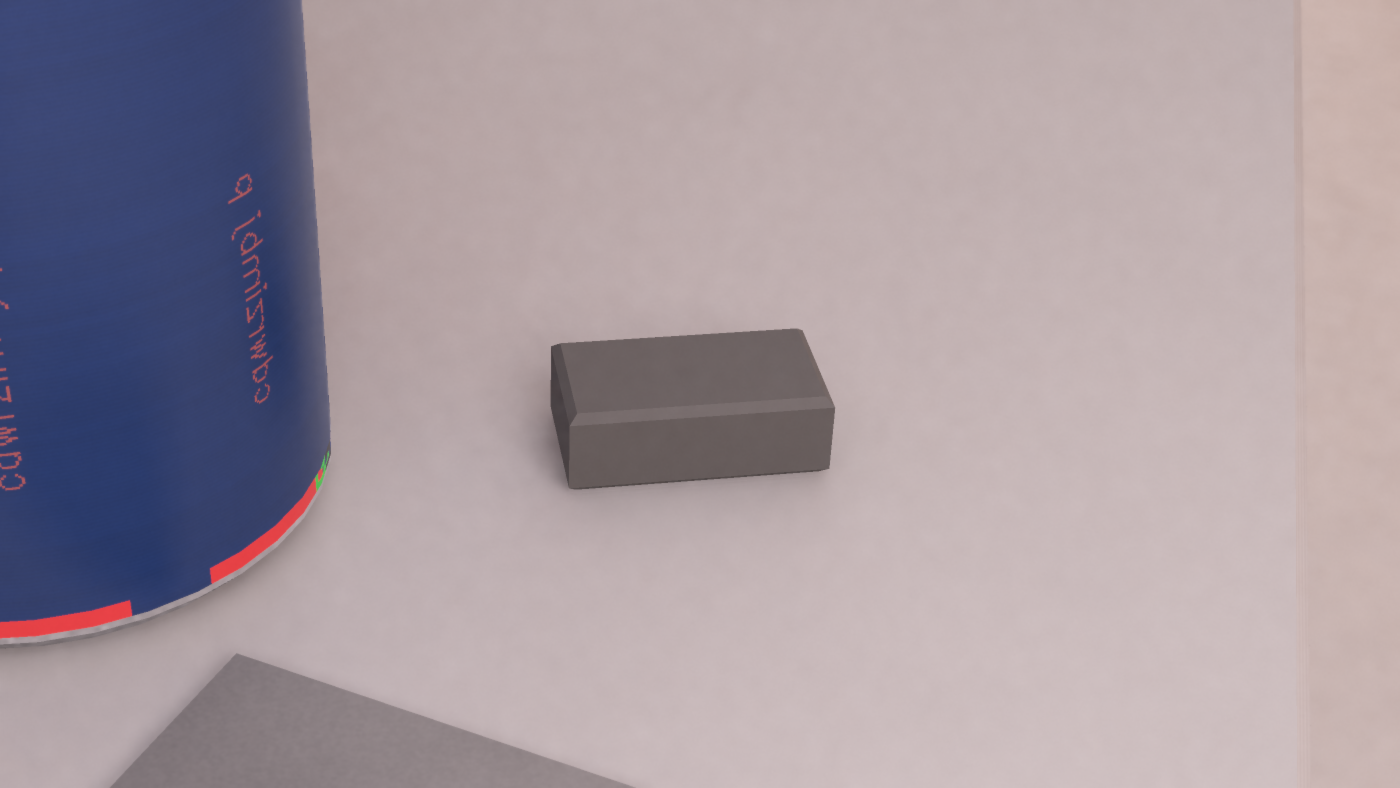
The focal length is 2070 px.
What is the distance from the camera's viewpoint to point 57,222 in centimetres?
21.5

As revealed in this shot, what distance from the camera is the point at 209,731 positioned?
9.22 inches

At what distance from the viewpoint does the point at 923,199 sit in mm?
351

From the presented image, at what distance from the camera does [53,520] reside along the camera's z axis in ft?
0.768

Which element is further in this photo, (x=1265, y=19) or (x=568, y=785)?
(x=1265, y=19)

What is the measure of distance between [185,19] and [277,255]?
0.117 feet

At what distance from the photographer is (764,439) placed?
27.8 centimetres

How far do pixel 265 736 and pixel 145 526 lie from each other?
0.094 ft

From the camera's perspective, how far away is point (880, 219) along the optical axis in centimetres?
34.5

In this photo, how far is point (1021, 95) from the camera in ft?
1.270

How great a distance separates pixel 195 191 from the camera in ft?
0.736

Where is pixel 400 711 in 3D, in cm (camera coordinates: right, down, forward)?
(-3.4, 3.6, 23.8)

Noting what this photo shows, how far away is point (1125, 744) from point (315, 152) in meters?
0.182

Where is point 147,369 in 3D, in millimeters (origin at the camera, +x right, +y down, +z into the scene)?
(-61, -3, 230)

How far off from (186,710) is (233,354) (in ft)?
0.135

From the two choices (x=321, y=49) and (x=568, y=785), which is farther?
(x=321, y=49)

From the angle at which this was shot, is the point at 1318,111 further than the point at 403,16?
Yes
